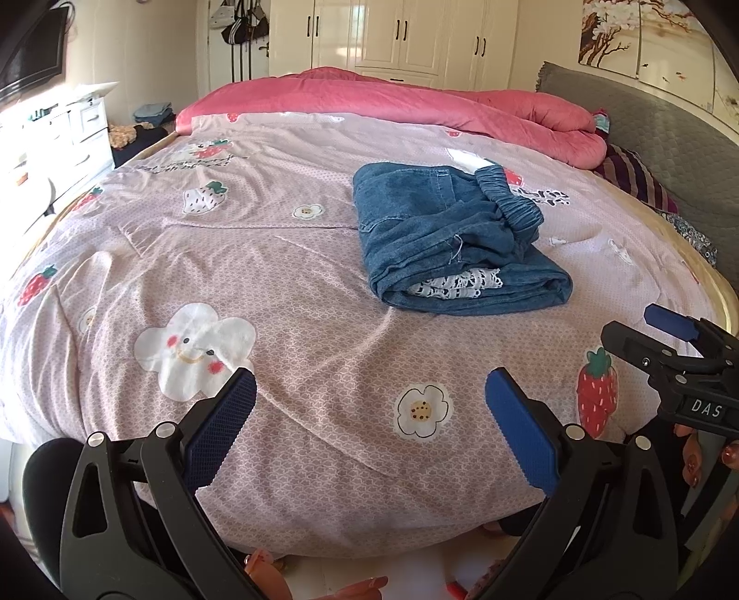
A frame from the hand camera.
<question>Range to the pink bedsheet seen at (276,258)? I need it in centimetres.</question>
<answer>around 23.1 centimetres</answer>
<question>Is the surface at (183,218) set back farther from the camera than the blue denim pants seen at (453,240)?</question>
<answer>yes</answer>
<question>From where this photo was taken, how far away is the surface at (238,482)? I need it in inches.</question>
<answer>around 4.7 inches</answer>
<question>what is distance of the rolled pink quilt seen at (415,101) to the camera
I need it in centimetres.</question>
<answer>around 64.8 centimetres</answer>
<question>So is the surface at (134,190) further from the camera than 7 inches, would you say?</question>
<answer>yes</answer>
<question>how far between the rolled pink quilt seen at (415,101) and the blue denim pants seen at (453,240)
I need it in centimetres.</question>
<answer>around 68.7 centimetres</answer>
